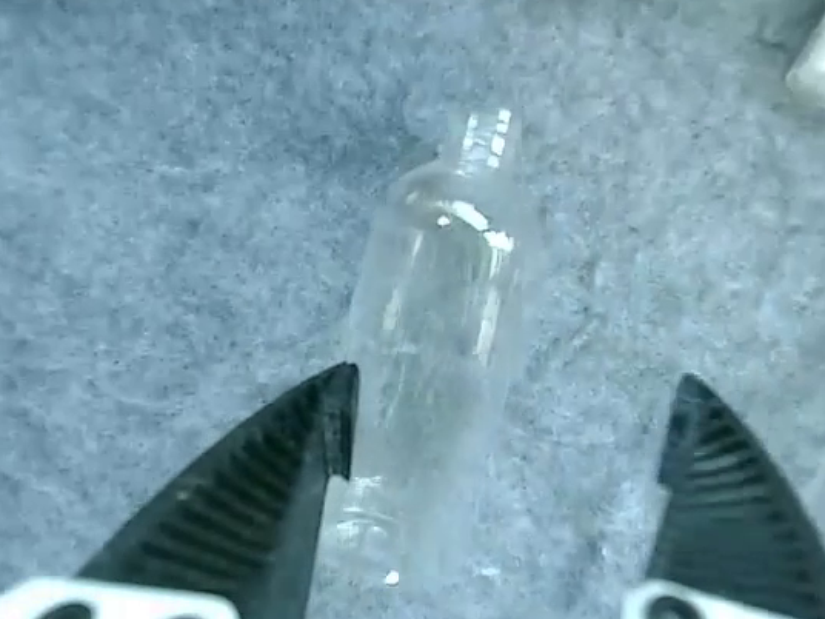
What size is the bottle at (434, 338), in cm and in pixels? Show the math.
True size ≈ 12.3 cm
Opposite edges: (407, 587), (457, 131)
Size in the image = √((457 − 407)² + (587 − 131)²) = 459 px
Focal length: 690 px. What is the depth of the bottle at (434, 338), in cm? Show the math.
Distance = focal length × true size ÷ size in the image = 690 × 12.3 ÷ 459 = 18.5 cm
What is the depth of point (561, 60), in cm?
18.9
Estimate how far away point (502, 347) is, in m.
0.19
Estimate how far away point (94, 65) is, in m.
0.18
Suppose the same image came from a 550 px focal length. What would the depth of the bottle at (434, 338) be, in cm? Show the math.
Distance = focal length × true size ÷ size in the image = 550 × 12.3 ÷ 459 = 14.7 cm
